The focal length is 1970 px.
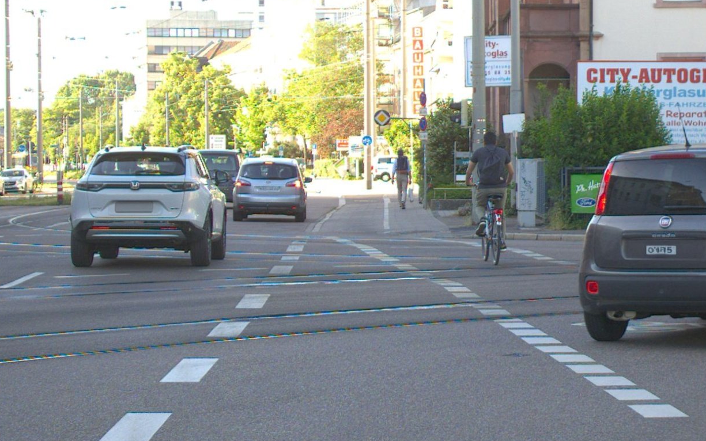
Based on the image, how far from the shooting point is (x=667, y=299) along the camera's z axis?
14.0 m

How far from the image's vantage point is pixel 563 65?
60740mm

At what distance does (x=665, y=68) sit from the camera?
4807 centimetres

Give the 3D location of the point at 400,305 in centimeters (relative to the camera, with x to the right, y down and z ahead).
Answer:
(46, 82, 1918)

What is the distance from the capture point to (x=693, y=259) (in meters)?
13.9

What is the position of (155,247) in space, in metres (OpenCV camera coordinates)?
(-2.53, 0.35, 25.52)

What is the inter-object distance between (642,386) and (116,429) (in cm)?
356

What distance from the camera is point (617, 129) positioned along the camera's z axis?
126 feet

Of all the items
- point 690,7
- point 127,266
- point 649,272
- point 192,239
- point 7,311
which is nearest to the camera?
point 649,272

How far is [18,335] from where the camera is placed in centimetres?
1631

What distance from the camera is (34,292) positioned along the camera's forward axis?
21933 millimetres

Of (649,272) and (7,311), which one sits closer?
(649,272)

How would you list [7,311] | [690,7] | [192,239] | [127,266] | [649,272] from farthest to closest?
[690,7] > [127,266] > [192,239] > [7,311] > [649,272]

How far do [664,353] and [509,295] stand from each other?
5994 mm

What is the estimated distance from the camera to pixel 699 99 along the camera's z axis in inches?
1886

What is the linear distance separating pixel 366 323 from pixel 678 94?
105ft

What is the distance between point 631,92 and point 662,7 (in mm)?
16186

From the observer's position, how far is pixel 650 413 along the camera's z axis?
11.1 m

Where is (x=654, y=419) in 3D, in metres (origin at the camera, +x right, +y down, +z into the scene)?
(1.66, 1.09, 10.83)

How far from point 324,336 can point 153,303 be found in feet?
12.4

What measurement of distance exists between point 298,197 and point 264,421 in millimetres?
38572

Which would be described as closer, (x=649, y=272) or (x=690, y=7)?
(x=649, y=272)

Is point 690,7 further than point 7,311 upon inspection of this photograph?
Yes
